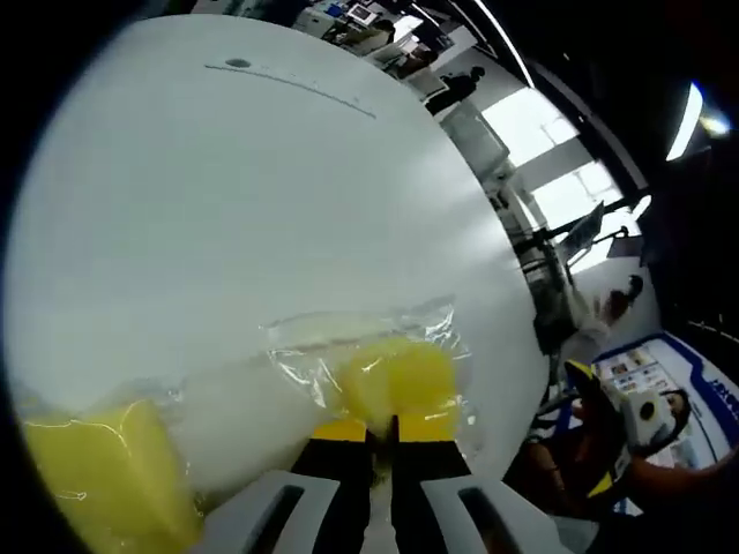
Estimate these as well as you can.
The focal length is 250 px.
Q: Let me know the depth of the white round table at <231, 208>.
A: Approximately 4.8in
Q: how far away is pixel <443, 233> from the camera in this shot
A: Approximately 11.9in
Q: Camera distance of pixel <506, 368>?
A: Approximately 12.1in
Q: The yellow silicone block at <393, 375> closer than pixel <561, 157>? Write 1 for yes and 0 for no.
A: 1
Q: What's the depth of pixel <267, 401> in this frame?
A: Approximately 4.1in
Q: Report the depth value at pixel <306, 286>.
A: Approximately 5.7in
